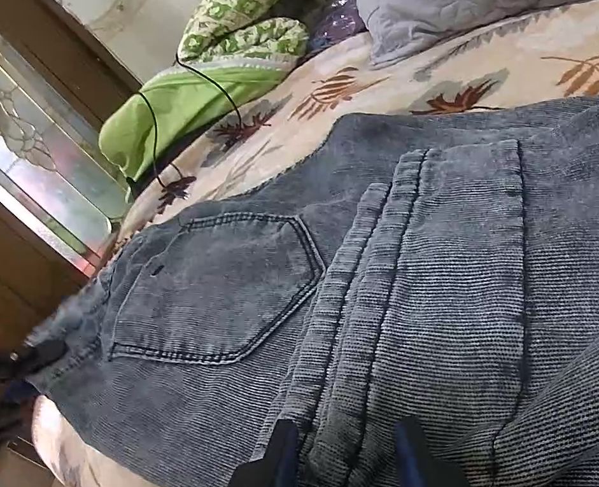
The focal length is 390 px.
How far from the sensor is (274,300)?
0.631 ft

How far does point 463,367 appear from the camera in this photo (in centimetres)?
11.1

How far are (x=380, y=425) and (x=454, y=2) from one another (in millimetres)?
488

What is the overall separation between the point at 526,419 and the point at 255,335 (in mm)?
128

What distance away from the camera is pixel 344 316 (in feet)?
0.493

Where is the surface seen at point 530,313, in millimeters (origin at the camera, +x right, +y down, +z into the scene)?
(75, 20, 110)

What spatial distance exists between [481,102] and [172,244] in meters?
0.256

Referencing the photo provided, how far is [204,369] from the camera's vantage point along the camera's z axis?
0.183 metres

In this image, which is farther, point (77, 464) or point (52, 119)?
point (52, 119)

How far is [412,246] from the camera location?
15.7 cm

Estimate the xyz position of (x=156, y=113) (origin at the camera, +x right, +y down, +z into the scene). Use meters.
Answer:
(-0.264, -0.248, 0.663)

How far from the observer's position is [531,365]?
0.326 ft

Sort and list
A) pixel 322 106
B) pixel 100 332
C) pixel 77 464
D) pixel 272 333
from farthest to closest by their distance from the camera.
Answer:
pixel 322 106, pixel 77 464, pixel 100 332, pixel 272 333

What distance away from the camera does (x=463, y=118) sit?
0.730 ft

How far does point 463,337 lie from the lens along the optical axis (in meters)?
0.117

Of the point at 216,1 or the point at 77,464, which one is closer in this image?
the point at 77,464

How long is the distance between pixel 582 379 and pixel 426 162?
13.9 cm

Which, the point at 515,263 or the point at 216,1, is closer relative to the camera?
the point at 515,263

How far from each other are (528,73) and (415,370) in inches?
11.12

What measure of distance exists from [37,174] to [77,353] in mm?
967

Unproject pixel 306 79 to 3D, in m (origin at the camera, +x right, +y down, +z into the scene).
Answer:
(0.006, -0.279, 0.622)

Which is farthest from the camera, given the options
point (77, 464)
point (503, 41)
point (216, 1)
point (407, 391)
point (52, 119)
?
point (52, 119)

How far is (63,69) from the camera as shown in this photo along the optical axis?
3.315ft
